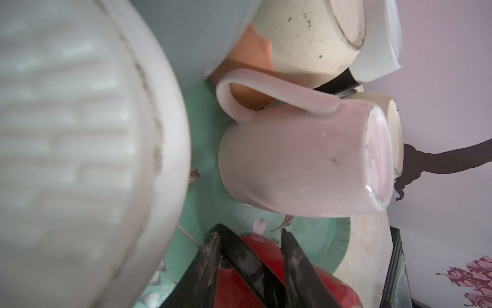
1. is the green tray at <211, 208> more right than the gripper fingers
Nope
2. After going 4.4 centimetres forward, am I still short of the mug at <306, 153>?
Nope
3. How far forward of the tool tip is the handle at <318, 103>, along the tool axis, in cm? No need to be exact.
3 centimetres
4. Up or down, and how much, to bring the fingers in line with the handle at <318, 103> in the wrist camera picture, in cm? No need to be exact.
7 centimetres up
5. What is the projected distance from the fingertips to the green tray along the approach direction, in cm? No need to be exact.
4 centimetres
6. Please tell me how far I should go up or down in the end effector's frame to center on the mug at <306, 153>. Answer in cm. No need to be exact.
4 centimetres up
